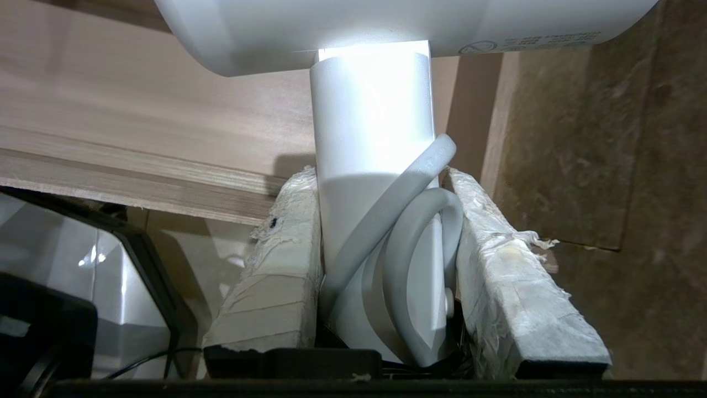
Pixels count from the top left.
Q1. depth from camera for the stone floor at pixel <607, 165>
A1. 356 mm.

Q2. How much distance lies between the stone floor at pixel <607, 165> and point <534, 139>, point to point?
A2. 134 mm.

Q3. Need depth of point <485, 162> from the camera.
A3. 361 mm.

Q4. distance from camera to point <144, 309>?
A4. 448 mm.

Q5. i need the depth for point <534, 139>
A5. 481 mm.

